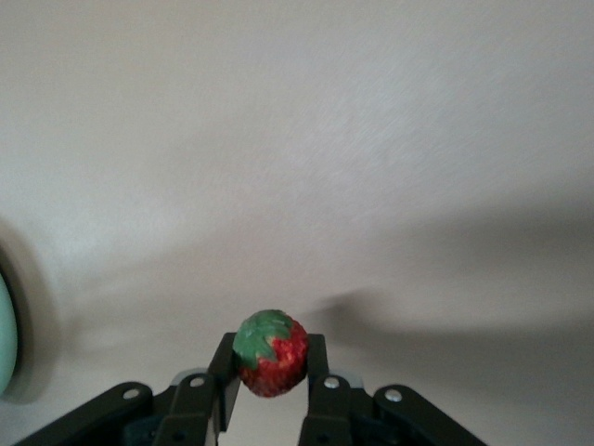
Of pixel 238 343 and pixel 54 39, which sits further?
pixel 54 39

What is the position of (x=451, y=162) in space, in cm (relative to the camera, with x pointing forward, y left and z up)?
(16.1, -6.8, 2.8)

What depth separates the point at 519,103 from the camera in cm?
14.7

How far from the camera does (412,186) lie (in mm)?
169

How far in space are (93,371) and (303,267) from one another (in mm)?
211

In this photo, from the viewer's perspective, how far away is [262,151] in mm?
198

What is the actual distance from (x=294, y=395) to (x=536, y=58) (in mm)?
206

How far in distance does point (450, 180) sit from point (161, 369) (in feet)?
0.739

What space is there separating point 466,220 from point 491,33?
0.079 metres

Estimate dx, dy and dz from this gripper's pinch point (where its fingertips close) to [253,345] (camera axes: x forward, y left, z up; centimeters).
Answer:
(-2.8, 0.6, 1.4)

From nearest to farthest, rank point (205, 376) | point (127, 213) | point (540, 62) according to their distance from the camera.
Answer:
point (205, 376)
point (540, 62)
point (127, 213)

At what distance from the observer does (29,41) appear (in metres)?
0.263

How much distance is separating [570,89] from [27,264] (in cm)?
38.4

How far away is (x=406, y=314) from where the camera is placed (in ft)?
0.583

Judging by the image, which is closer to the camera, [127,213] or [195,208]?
[195,208]

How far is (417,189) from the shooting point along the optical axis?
168mm

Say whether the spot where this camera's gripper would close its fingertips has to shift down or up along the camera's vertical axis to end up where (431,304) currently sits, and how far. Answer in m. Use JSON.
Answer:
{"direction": "up", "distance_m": 0.021}

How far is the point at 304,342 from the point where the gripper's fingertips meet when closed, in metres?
0.029

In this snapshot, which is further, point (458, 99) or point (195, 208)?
point (195, 208)

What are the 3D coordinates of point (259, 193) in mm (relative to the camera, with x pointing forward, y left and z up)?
(202, 22, 17)

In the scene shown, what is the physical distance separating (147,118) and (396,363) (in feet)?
0.680

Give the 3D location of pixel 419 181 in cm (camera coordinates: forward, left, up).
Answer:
(16.7, -5.6, 2.0)

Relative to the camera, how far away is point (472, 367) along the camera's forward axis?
0.552 feet

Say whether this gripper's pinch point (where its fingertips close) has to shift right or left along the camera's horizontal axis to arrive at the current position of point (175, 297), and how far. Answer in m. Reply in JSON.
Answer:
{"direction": "left", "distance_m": 0.071}

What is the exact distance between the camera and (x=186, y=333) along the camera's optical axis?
239 mm

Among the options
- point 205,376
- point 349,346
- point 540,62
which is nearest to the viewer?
point 205,376

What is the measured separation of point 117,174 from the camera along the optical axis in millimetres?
245
